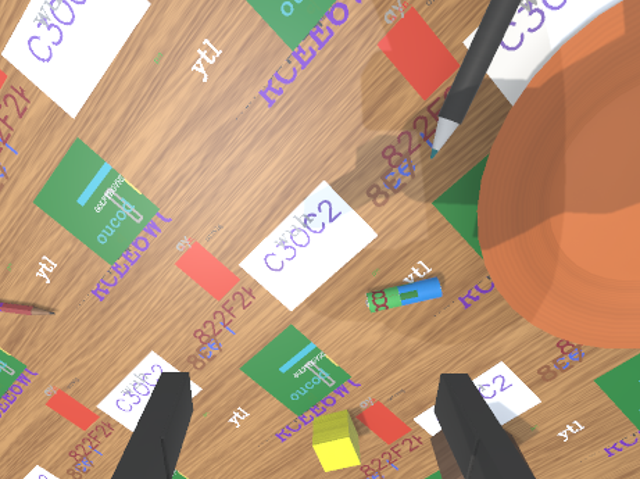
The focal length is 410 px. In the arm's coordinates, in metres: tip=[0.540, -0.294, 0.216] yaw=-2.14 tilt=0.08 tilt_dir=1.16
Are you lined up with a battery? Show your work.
Battery: at (404, 295)
Going straight down, the gripper lands at: (320, 259)
Offset right in the picture: about 0.059 m
Offset up in the picture: about -0.018 m
Picture right, in the arm's axes = (cos(yaw), sin(yaw)) = (cos(-2.14), sin(-2.14)) = (-0.539, -0.842)
Picture up, in the arm's axes = (-sin(yaw), cos(yaw)) = (0.842, -0.539)
Move = offset right * picture right + offset up * picture up = 0.059 * (-0.539, -0.842) + (-0.018) * (0.842, -0.539) = (-0.047, -0.040) m
New position = tip + move = (0.540, -0.294) + (-0.047, -0.040) = (0.493, -0.334) m
Length of the move = sqrt((-0.047)^2 + (-0.040)^2) = 0.062 m
Lined up (within 0.02 m)? 0.062 >= 0.02, so no
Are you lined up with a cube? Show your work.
Cube: at (336, 440)
Going straight down, the gripper lands at: (320, 259)
Offset right in the picture: about 0.018 m
Offset up in the picture: about -0.138 m
Picture right, in the arm's axes = (cos(yaw), sin(yaw)) = (cos(-2.14), sin(-2.14)) = (-0.539, -0.842)
Picture up, in the arm's axes = (-sin(yaw), cos(yaw)) = (0.842, -0.539)
Move = offset right * picture right + offset up * picture up = 0.018 * (-0.539, -0.842) + (-0.138) * (0.842, -0.539) = (-0.126, 0.059) m
New position = tip + move = (0.540, -0.294) + (-0.126, 0.059) = (0.414, -0.235) m
Length of the move = sqrt((-0.126)^2 + 0.059^2) = 0.139 m
Lined up (within 0.02 m)? 0.139 >= 0.02, so no
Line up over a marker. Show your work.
Marker: at (489, 36)
Going straight down, the gripper lands at: (320, 259)
Offset right in the picture: about 0.084 m
Offset up in the picture: about 0.136 m
Picture right, in the arm's axes = (cos(yaw), sin(yaw)) = (cos(-2.14), sin(-2.14)) = (-0.539, -0.842)
Picture up, in the arm's axes = (-sin(yaw), cos(yaw)) = (0.842, -0.539)
Move = offset right * picture right + offset up * picture up = 0.084 * (-0.539, -0.842) + 0.136 * (0.842, -0.539) = (0.069, -0.144) m
New position = tip + move = (0.540, -0.294) + (0.069, -0.144) = (0.609, -0.438) m
Length of the move = sqrt(0.069^2 + (-0.144)^2) = 0.160 m
Lined up before moving (within 0.02 m)? 0.160 >= 0.02, so no
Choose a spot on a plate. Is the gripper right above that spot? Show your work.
Plate: at (625, 174)
Going straight down, the gripper lands at: (320, 259)
Offset right in the picture: about 0.182 m
Offset up in the picture: about 0.065 m
Picture right, in the arm's axes = (cos(yaw), sin(yaw)) = (cos(-2.14), sin(-2.14)) = (-0.539, -0.842)
Picture up, in the arm's axes = (-sin(yaw), cos(yaw)) = (0.842, -0.539)
Move = offset right * picture right + offset up * picture up = 0.182 * (-0.539, -0.842) + 0.065 * (0.842, -0.539) = (-0.043, -0.188) m
New position = tip + move = (0.540, -0.294) + (-0.043, -0.188) = (0.497, -0.482) m
Length of the move = sqrt((-0.043)^2 + (-0.188)^2) = 0.193 m
Lined up (within 0.02 m)? 0.193 >= 0.02, so no
